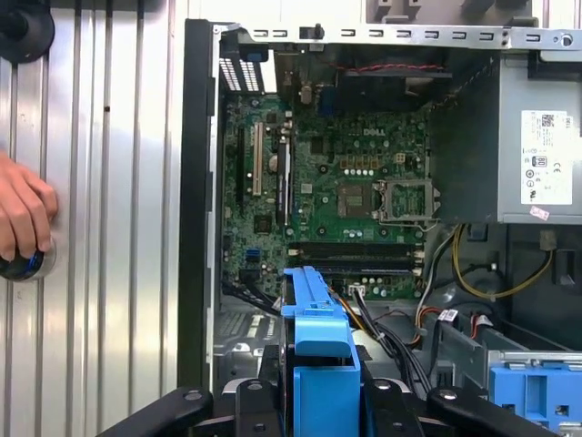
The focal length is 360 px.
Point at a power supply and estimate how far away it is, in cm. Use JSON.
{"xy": [536, 155], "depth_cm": 29.7}
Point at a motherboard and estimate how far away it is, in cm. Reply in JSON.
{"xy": [354, 190], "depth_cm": 43.7}
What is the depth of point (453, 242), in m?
0.426
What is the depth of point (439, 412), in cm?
11.0
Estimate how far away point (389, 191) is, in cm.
43.3
